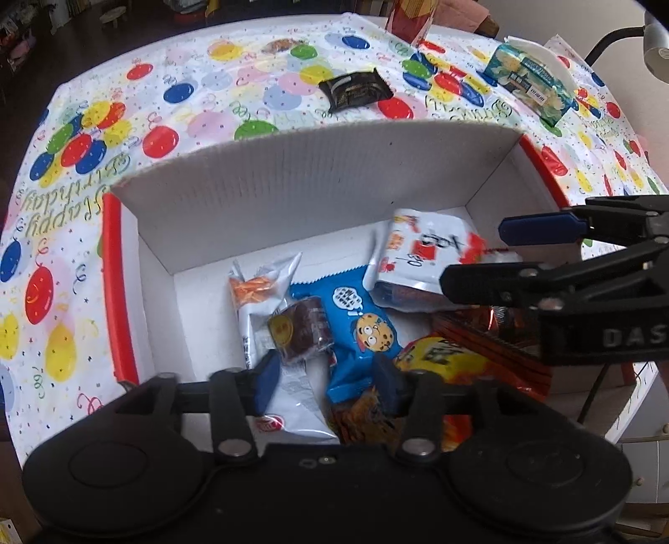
The surface at (187, 83) and the surface at (409, 57) are 32.4cm apart.
The surface at (332, 352) appears at a camera distance of 18.9cm.
The camera sees the surface at (139, 404) at a depth of 7.3cm.
Along the optical axis, the surface at (97, 393) is offset behind the surface at (560, 360) by 10.8cm.
The estimated depth of the surface at (409, 57) from the camera is 37.4cm.
